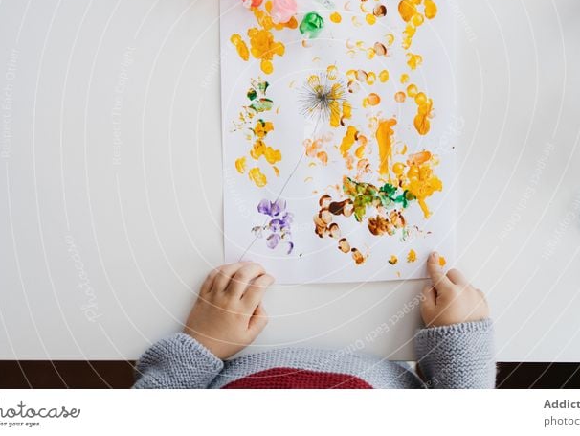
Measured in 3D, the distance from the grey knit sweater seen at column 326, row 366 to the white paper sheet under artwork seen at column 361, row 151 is 0.197 m.
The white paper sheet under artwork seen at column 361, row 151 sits 0.765 m from the camera.
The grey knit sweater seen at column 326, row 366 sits 0.757 m from the camera.
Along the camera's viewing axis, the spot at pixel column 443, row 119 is 0.768 m out.
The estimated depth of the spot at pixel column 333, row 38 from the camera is 0.760 m.
